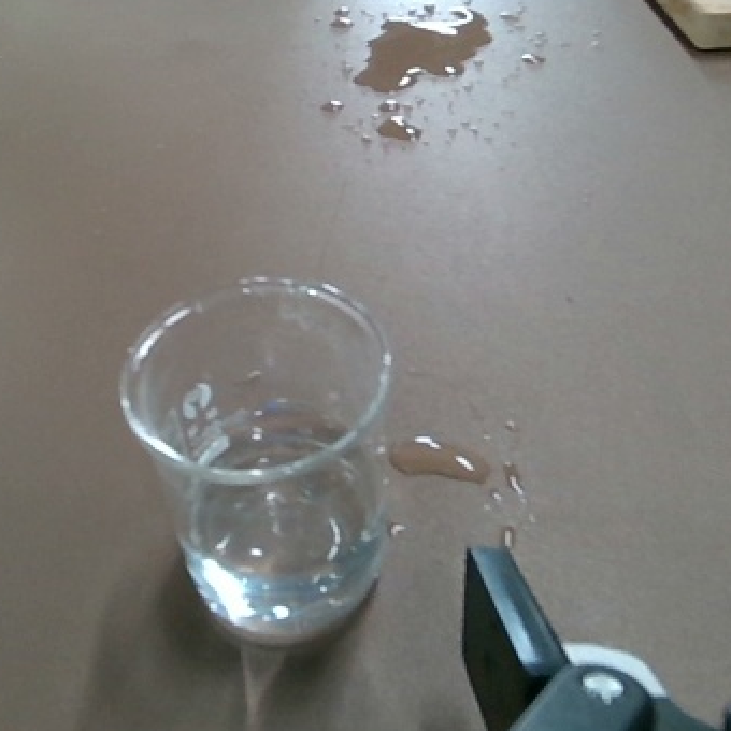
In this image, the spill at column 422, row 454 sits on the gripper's right.
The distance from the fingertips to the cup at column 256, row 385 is 2.7 inches.
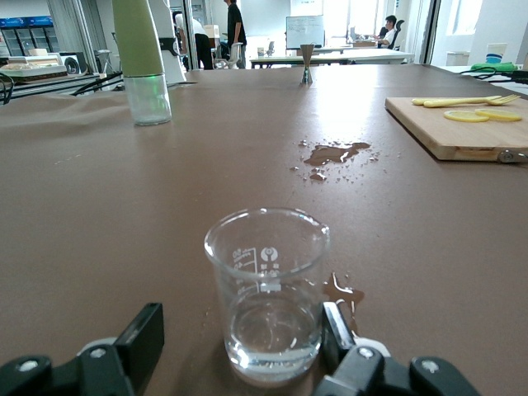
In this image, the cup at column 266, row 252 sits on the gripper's right.
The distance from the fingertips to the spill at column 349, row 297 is 2.3 inches.
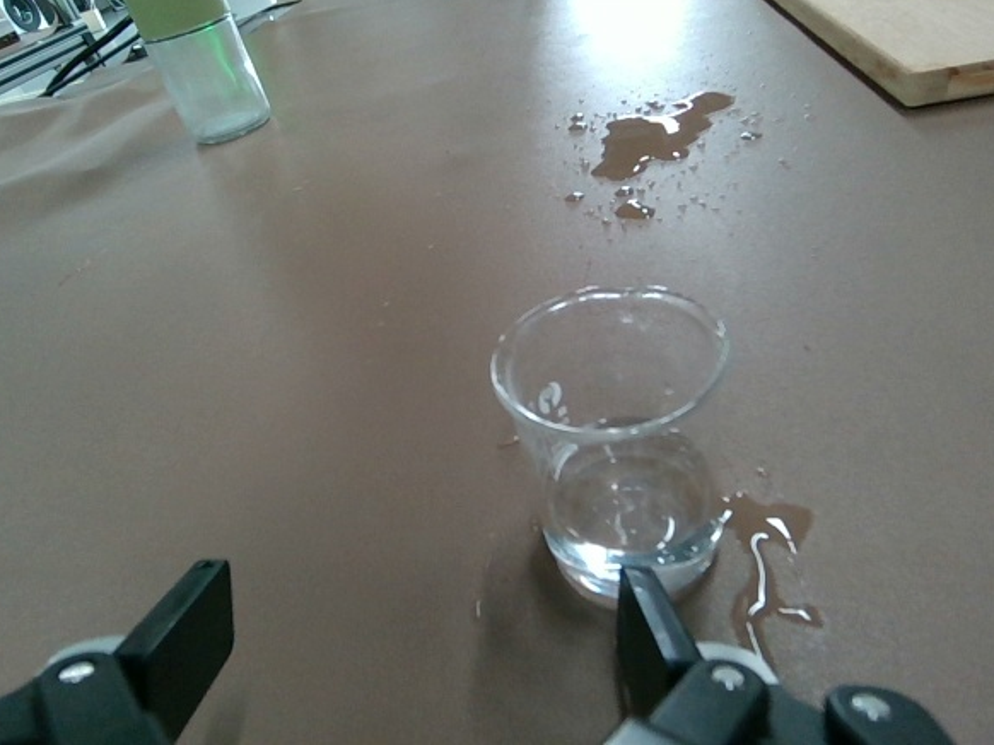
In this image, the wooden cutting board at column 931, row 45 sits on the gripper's right.
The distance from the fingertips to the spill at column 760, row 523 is 3.3 inches.
